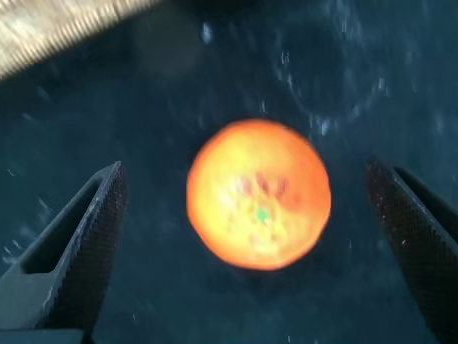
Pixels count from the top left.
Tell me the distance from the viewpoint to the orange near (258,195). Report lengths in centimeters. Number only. 13.5
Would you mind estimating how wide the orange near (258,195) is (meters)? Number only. 0.067
